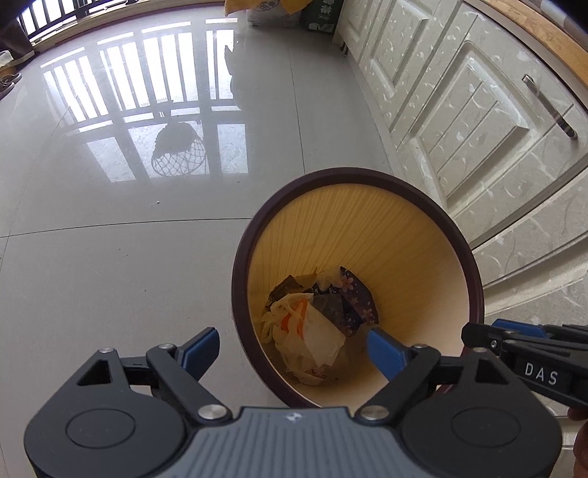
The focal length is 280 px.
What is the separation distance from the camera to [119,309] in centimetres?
42.4

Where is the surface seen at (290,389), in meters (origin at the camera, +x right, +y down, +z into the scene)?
(-0.003, 0.088, 0.186)

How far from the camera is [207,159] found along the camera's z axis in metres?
0.563

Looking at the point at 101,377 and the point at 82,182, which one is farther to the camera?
the point at 82,182

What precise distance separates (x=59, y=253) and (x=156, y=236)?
9.82 inches

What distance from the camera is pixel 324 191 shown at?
272 mm

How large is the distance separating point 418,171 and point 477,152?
0.171m

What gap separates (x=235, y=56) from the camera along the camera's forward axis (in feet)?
2.446

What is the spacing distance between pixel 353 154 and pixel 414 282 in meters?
0.415

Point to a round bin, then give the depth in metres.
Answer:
[474,279], 0.243 metres

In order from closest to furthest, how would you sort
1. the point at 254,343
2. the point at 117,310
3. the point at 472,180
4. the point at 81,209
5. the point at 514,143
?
the point at 254,343 < the point at 514,143 < the point at 472,180 < the point at 117,310 < the point at 81,209

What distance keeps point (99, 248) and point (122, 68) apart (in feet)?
2.601

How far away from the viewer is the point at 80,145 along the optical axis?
537mm

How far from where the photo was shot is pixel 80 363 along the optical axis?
14.68 inches

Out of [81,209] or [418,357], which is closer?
[418,357]

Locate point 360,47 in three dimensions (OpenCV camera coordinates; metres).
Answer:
(0.211, -0.699, 0.641)

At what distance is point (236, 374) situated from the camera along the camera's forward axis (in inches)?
16.58

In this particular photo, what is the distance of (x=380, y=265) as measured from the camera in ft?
1.277

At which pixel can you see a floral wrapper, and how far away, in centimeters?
[355,298], 43.9 centimeters
